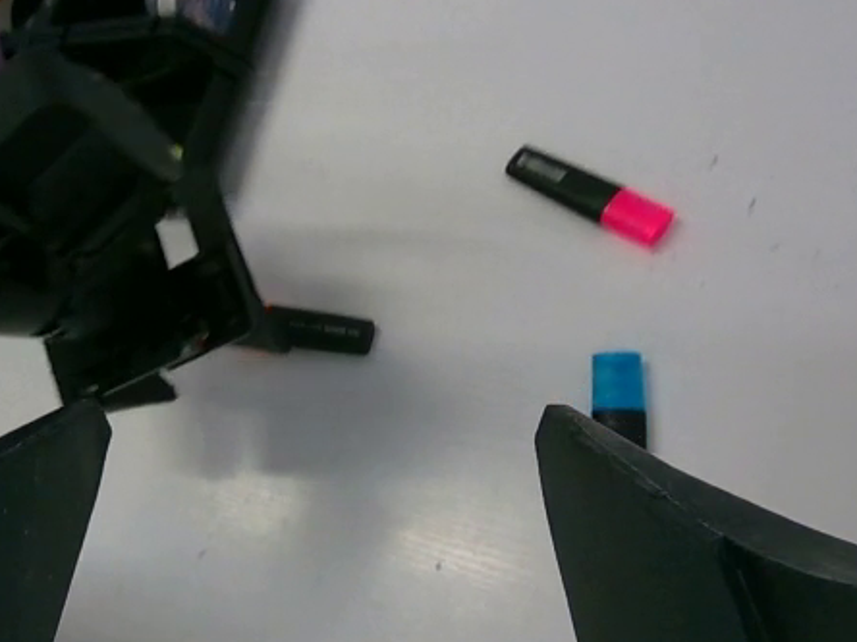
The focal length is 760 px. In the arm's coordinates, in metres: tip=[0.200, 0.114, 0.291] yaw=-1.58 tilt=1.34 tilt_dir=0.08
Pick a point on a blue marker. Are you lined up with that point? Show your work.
Blue marker: at (620, 401)
Going straight down, the gripper lands at: (542, 585)
Offset right in the image ≈ 0.051 m
Offset up in the image ≈ 0.086 m
Image right, in the arm's axes = (cos(yaw), sin(yaw)) = (cos(-1.58), sin(-1.58)) = (-0.009, -1.000)
Image up, in the arm's axes = (-sin(yaw), cos(yaw)) = (1.000, -0.009)
Move = offset right × image right + offset up × image up = 0.051 × (-0.009, -1.000) + 0.086 × (1.000, -0.009) = (0.086, -0.052) m
Target = tip + move = (0.200, 0.114) + (0.086, -0.052) = (0.286, 0.062) m
Distance to move = √(0.086² + (-0.052)²) = 0.100 m
Lined up (within 0.02 m)? 0.100 ≥ 0.02, so no
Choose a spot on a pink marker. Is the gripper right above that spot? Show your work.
Pink marker: at (610, 205)
Going straight down, the gripper lands at: (542, 585)
Offset right in the image ≈ 0.063 m
Offset up in the image ≈ 0.205 m
Image right, in the arm's axes = (cos(yaw), sin(yaw)) = (cos(-1.58), sin(-1.58)) = (-0.009, -1.000)
Image up, in the arm's axes = (-sin(yaw), cos(yaw)) = (1.000, -0.009)
Move = offset right × image right + offset up × image up = 0.063 × (-0.009, -1.000) + 0.205 × (1.000, -0.009) = (0.204, -0.065) m
Target = tip + move = (0.200, 0.114) + (0.204, -0.065) = (0.404, 0.049) m
Distance to move = √(0.204² + (-0.065)²) = 0.214 m
Lined up (within 0.02 m)? 0.214 ≥ 0.02, so no
